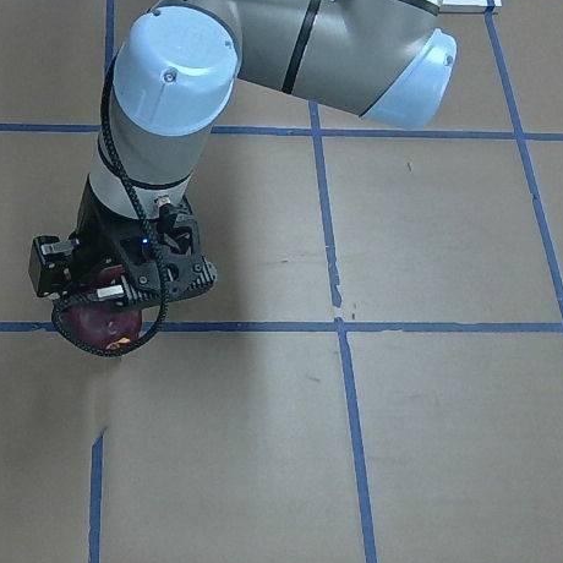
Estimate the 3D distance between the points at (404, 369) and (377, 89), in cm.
35.2
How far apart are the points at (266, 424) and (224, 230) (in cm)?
20.7
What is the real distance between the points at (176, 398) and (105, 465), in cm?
9.3
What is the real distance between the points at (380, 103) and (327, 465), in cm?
36.6
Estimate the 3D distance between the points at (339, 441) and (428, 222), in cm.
26.9
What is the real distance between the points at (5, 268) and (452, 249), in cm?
47.4
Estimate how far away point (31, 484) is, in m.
0.773
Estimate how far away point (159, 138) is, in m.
0.568
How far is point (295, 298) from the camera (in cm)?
87.9
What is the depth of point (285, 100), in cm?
99.8
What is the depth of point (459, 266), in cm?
90.6
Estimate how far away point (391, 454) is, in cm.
80.3
